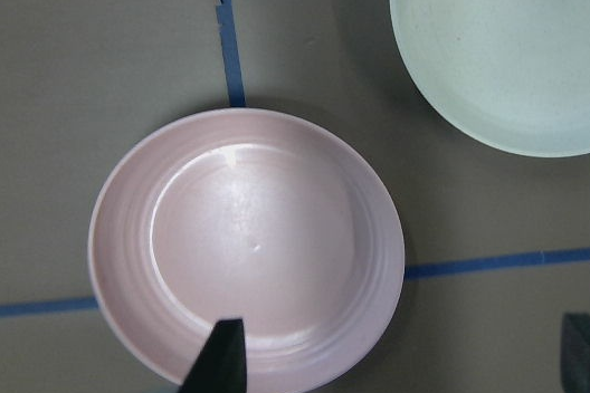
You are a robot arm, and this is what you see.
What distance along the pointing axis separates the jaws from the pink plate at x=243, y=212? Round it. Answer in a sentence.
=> Projected onto the approach axis, the distance from the fingertips to the pink plate at x=243, y=212 comes to 19 cm.
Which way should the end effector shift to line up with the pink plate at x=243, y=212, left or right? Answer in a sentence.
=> To bring the tool in line with the pink plate at x=243, y=212, nudge it left.
